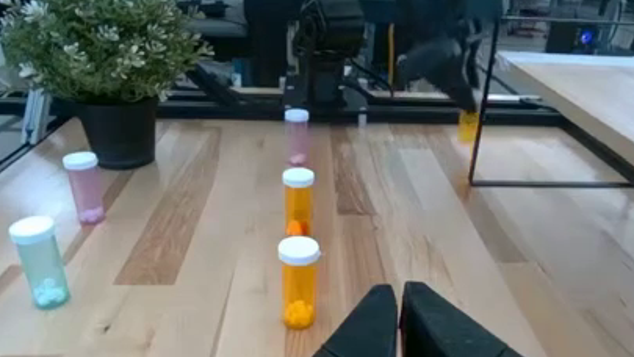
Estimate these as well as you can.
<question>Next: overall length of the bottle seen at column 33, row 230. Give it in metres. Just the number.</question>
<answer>0.066</answer>
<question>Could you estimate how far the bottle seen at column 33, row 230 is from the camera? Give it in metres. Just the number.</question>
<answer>0.332</answer>
